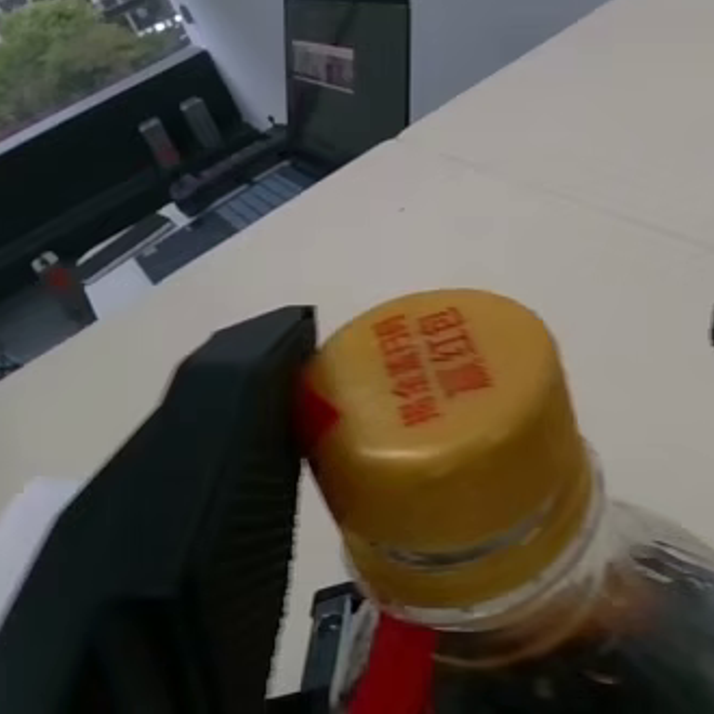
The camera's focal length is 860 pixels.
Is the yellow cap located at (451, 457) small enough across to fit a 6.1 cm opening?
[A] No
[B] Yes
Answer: B
